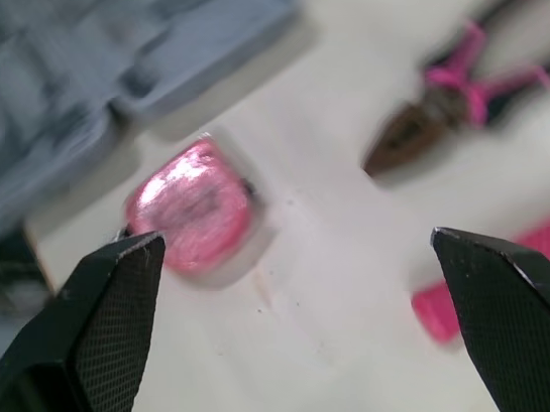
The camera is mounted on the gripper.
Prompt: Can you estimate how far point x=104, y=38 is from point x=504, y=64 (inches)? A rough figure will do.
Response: 9 in.

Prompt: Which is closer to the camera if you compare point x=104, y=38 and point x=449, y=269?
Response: Point x=449, y=269.

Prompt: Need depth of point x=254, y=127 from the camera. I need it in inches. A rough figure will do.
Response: 9 in.

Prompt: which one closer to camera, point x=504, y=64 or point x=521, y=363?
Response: Point x=521, y=363.

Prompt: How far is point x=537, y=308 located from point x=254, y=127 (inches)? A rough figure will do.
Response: 7 in.

